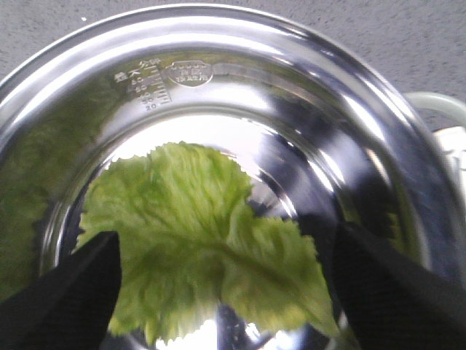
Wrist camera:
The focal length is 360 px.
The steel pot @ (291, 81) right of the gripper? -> Yep.
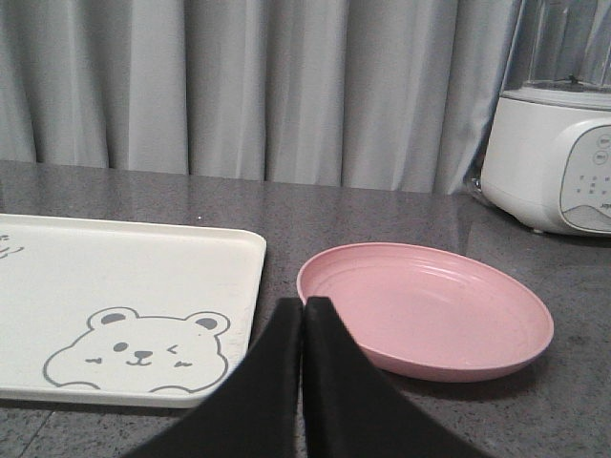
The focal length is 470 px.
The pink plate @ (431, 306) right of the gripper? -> Yep.
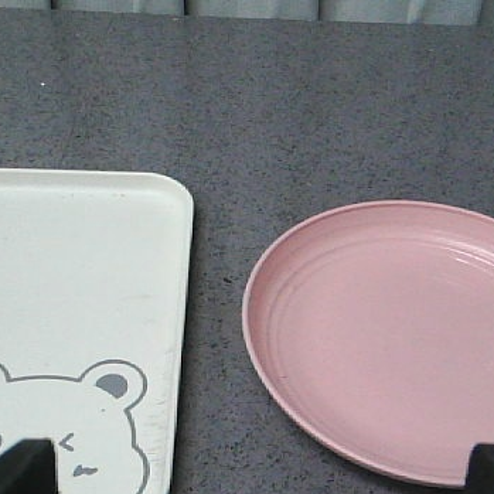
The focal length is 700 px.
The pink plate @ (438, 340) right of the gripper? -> Yep.
